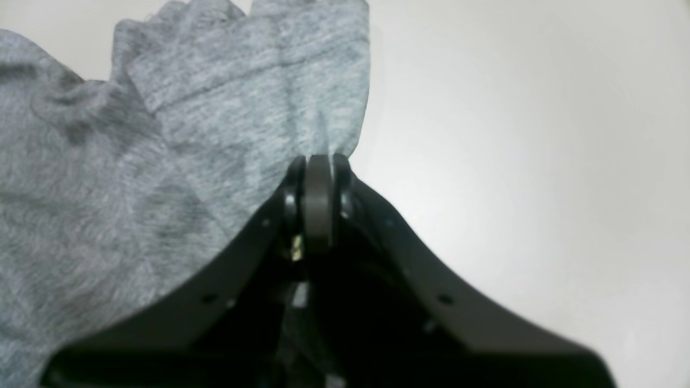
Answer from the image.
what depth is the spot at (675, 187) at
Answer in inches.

The camera sees the spot at (675, 187) at a depth of 3.8 inches.

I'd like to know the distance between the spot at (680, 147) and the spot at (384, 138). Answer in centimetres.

The distance from the spot at (680, 147) to the spot at (384, 138) is 10.0 centimetres.

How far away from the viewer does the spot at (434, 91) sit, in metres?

Seen from the camera, the spot at (434, 91) lies at a depth of 0.111 metres.

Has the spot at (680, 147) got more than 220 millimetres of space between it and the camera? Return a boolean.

False

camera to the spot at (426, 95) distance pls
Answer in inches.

The estimated depth of the spot at (426, 95) from the camera is 4.4 inches.

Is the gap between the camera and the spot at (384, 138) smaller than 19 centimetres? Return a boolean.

True

